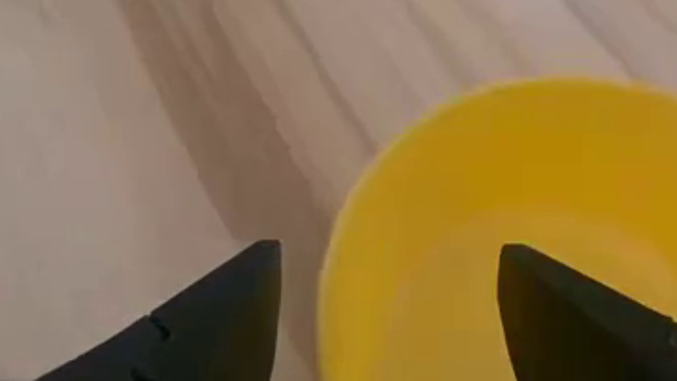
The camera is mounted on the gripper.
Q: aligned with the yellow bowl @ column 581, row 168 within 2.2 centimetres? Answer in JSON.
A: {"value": false}
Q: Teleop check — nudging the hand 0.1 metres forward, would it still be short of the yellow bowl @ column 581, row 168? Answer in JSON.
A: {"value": false}
